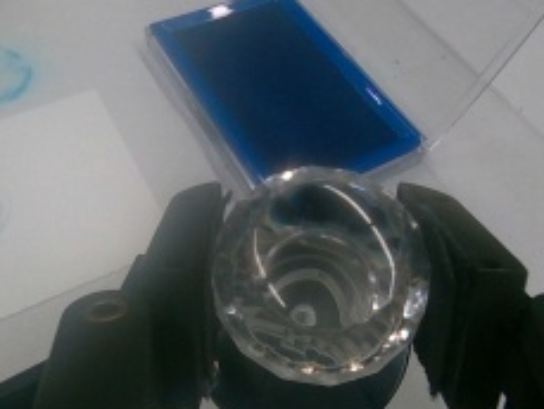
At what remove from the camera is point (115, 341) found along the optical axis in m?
0.066

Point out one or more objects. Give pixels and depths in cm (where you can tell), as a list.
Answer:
- knob (317, 272): 9.0 cm
- lid standing open (433, 13)

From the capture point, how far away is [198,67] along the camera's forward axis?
26.3 centimetres

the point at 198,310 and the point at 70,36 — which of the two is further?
the point at 70,36

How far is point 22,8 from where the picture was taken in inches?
11.74

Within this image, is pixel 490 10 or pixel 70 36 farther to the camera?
pixel 70 36

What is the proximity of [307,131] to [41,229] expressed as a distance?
0.417 ft

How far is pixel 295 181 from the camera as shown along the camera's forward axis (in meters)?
0.092

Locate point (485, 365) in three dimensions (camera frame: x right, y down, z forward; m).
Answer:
(0.033, 0.025, 0.079)

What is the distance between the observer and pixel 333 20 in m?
0.313

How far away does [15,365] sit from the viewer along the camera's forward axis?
190mm

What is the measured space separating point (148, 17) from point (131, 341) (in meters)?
0.274

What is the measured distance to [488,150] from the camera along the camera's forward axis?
10.54 inches

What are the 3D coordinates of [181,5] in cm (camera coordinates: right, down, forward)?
(-5.4, -11.9, 31.0)

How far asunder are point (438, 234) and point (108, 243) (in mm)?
167

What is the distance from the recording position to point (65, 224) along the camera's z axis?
224 millimetres

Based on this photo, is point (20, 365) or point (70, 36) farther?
point (70, 36)

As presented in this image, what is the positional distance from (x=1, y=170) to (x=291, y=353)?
0.677 feet
